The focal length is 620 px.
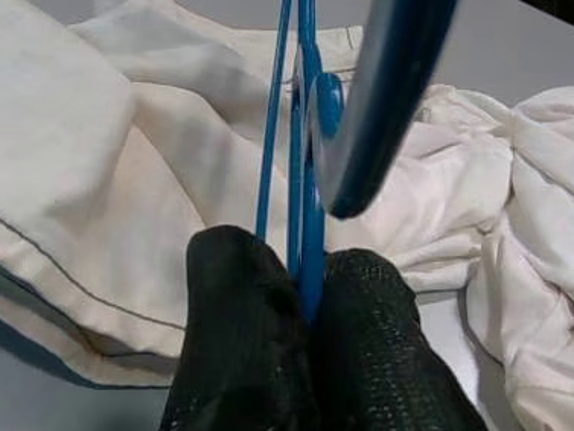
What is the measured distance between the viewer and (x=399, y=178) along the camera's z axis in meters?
0.32

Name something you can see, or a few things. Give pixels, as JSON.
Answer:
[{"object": "blue wire", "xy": [299, 174]}]

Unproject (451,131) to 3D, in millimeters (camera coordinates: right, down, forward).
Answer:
(98, -50, 372)

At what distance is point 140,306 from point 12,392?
0.06m

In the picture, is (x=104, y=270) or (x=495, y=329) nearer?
(x=104, y=270)

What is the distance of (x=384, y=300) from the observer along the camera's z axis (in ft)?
0.25

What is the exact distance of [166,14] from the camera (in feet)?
1.02

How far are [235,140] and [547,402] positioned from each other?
163 mm

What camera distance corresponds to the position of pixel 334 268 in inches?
3.34

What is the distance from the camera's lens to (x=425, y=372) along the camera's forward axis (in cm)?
6.7

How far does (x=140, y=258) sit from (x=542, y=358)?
15.9 cm

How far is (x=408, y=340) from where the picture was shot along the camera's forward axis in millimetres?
71

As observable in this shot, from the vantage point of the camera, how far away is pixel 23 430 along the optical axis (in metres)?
0.21

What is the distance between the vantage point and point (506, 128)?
0.38 metres

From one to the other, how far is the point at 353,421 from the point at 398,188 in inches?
10.07

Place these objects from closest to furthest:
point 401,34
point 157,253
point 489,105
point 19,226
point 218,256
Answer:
1. point 401,34
2. point 218,256
3. point 19,226
4. point 157,253
5. point 489,105

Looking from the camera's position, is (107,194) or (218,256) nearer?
(218,256)

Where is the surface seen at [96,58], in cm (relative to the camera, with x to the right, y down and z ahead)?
(-7.9, -6.5, 24.9)
